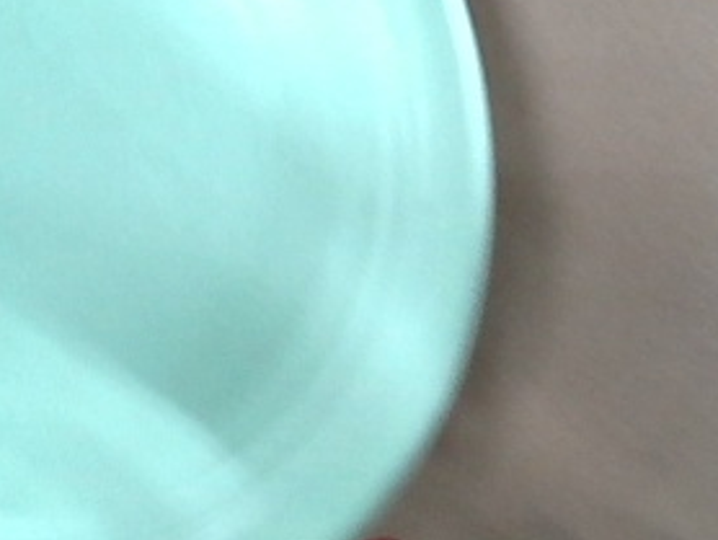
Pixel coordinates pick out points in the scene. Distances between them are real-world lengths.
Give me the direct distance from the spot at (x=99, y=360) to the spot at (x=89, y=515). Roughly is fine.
0.03 m

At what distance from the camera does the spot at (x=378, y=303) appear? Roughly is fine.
0.18 m

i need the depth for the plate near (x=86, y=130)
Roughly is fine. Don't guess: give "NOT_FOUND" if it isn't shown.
0.19 m

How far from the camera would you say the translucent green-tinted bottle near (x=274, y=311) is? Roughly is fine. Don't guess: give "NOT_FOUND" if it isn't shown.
NOT_FOUND

